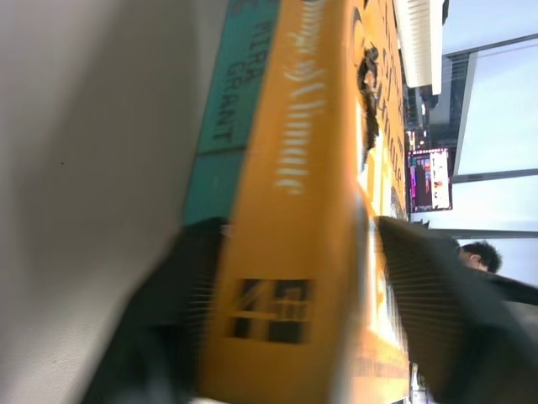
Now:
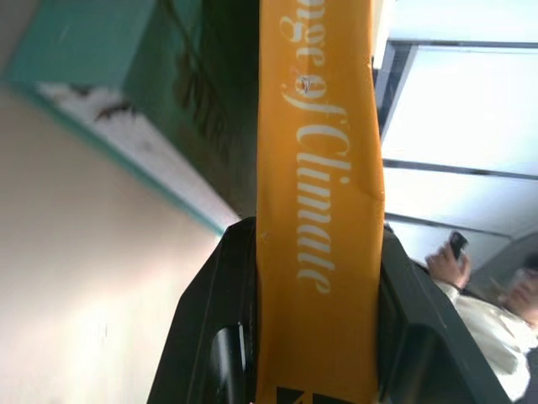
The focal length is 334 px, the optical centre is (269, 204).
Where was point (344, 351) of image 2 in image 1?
out of view
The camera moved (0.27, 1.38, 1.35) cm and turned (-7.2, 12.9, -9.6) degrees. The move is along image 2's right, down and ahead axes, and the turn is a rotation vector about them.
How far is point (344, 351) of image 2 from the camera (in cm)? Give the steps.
Match in image 1: out of view, so can't triangulate
Depth by eye ≈ 6.4 cm
